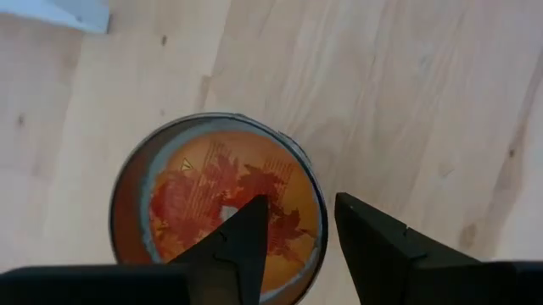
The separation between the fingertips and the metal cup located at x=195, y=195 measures 4 cm.
